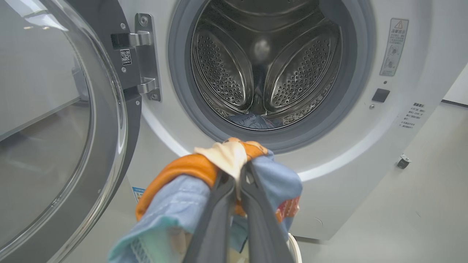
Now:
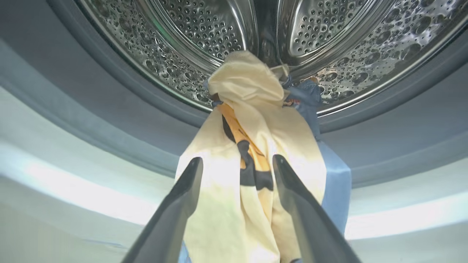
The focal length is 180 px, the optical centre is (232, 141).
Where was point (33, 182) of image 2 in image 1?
[153, 131]
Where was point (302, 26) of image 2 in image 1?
[279, 90]
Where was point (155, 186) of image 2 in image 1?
[201, 144]
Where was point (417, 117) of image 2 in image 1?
[303, 127]
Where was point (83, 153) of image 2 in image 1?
[181, 122]
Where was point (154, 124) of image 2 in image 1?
[210, 117]
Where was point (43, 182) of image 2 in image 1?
[156, 132]
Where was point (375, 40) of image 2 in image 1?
[314, 103]
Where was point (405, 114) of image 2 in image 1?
[300, 126]
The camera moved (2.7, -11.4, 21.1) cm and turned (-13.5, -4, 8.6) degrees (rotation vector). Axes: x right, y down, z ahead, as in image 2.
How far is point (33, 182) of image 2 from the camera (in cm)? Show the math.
In image 1: (153, 131)
Lens distortion: too large to triangulate
Depth ≈ 14.3 cm
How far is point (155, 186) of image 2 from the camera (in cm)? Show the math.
In image 1: (201, 144)
Lens distortion: small
With the camera's turn undone = (201, 144) rotated by (13.5, 4, -8.6) degrees = (211, 105)
Disparity in y = 105 − 186 = -81 px
Pixels from centre = 105 − 141 = -36 px
Depth = (focal length × move down − pixels from centre × move ahead) ÷ disparity = (180 × (-11.4) − (-36) × 21.1) ÷ (-81) = (-2052 − (-759.6)) ÷ (-81) = -1292.4 ÷ (-81) = 16.0 cm
